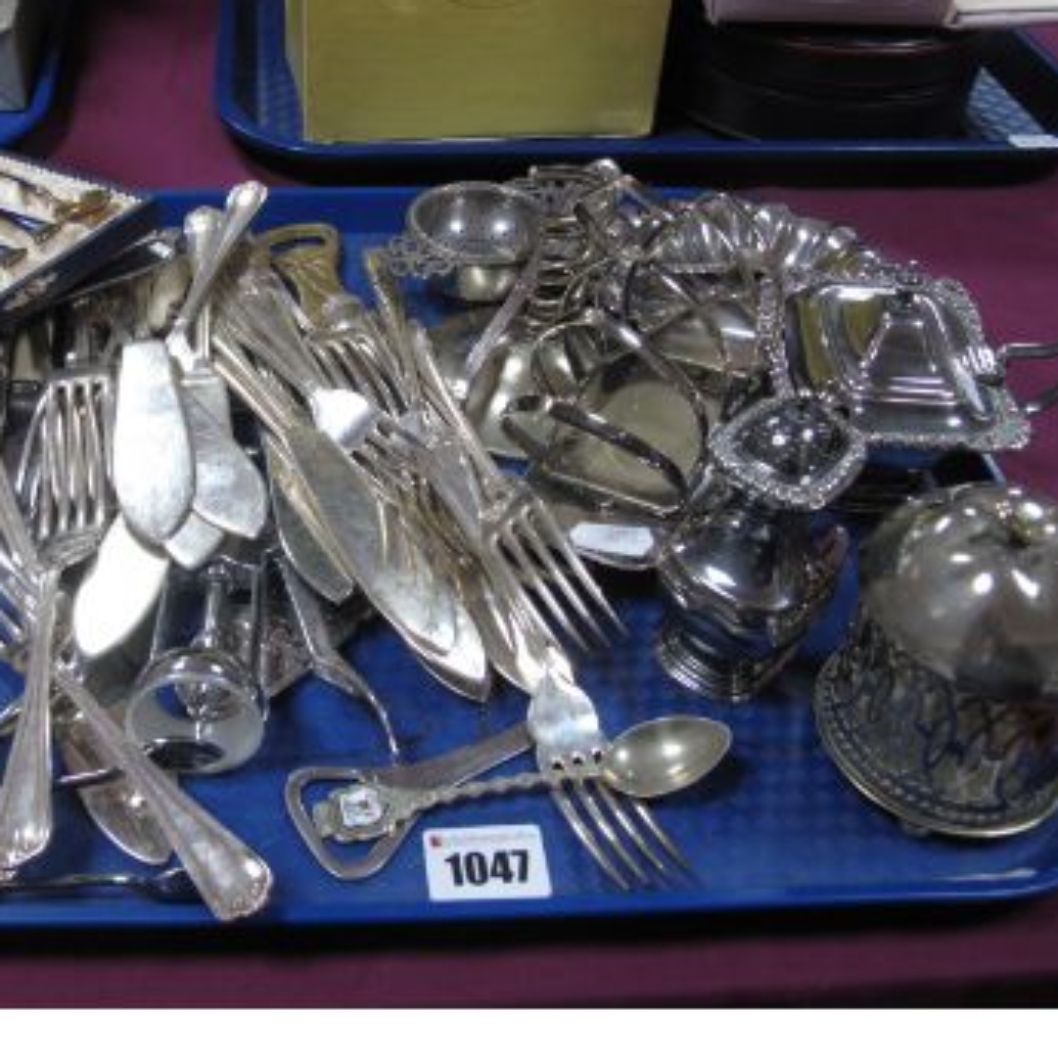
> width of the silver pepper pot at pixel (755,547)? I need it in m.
Roughly 0.048 m
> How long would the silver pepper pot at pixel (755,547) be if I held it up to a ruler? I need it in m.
Roughly 0.093 m
